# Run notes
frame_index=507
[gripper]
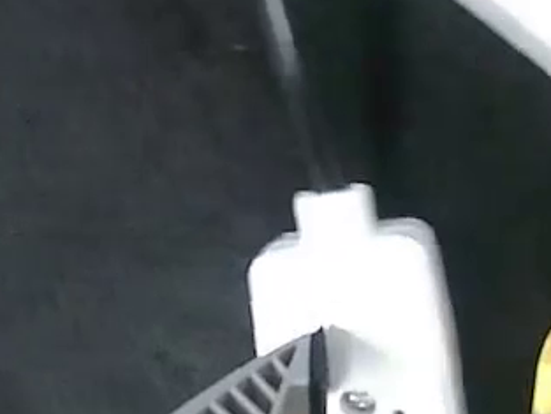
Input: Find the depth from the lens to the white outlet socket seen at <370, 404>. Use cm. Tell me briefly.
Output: Around 11.9 cm.
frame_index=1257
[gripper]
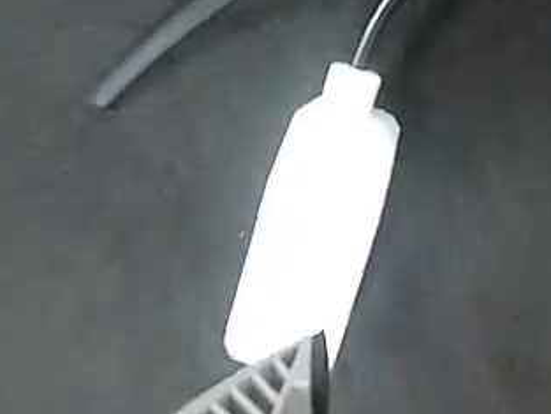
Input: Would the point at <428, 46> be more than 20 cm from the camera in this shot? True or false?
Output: false
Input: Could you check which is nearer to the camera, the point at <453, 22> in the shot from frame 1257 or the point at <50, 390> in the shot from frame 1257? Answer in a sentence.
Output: The point at <453, 22> in the shot from frame 1257 is closest.
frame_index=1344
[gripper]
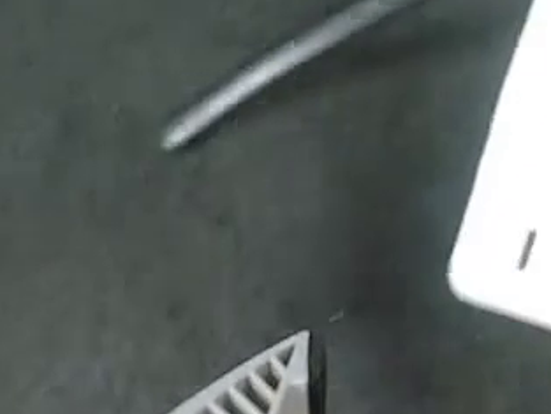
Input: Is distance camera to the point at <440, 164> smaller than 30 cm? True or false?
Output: true
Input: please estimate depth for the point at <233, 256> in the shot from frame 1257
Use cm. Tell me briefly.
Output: Estimated at 17.1 cm.
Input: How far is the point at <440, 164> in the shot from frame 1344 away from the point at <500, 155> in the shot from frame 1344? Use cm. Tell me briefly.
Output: Somewhere around 1.1 cm.
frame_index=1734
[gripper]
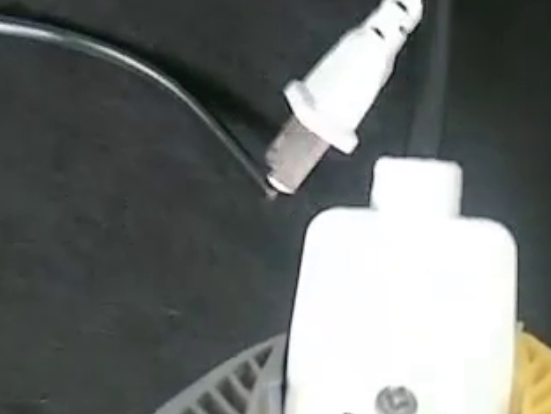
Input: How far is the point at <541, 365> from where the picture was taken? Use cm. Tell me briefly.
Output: 11.6 cm or so.
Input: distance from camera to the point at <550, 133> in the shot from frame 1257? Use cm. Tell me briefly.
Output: 15.3 cm.
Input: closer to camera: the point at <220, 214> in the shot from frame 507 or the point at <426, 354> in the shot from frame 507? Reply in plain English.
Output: Should be the point at <426, 354> in the shot from frame 507.
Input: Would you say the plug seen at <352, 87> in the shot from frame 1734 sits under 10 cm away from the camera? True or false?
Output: false
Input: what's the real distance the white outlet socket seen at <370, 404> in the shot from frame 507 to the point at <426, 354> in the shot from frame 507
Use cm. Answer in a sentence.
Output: The distance is about 1.1 cm.
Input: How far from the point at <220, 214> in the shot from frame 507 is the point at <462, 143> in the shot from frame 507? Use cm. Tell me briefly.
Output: Looks like 4.2 cm.
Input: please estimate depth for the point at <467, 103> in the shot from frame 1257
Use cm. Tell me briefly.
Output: Close to 15.4 cm.
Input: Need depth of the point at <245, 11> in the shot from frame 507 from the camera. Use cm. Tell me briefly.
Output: About 13.0 cm from the camera.
